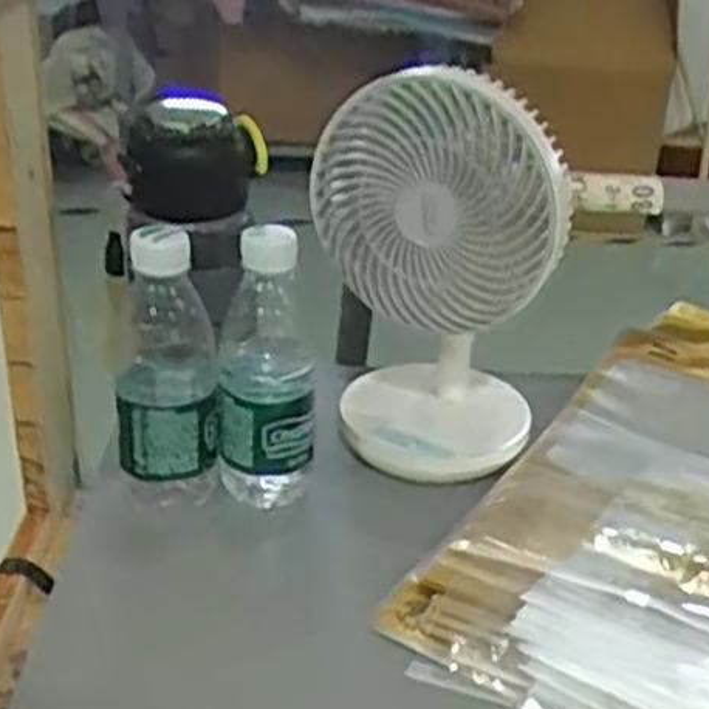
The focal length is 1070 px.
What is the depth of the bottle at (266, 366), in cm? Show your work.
Opposite edges: (266, 225), (266, 509)
Physical size ~ 17.6 cm
Size in the image = 509 - 225 = 284 px
Depth = focal length * physical size / size in the image = 1070 * 17.6 / 284 = 66.3 cm
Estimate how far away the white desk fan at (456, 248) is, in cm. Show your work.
Opposite edges: (441, 64), (441, 482)
Physical size ~ 27.0 cm
Size in the image = 482 - 64 = 418 px
Depth = focal length * physical size / size in the image = 1070 * 27.0 / 418 = 69.1 cm
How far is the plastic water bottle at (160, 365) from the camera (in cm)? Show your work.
Opposite edges: (160, 223), (167, 505)
Physical size ~ 17.1 cm
Size in the image = sqrt((167 - 160)**2 + (505 - 223)**2) = 282 px
Depth = focal length * physical size / size in the image = 1070 * 17.1 / 282 = 64.9 cm
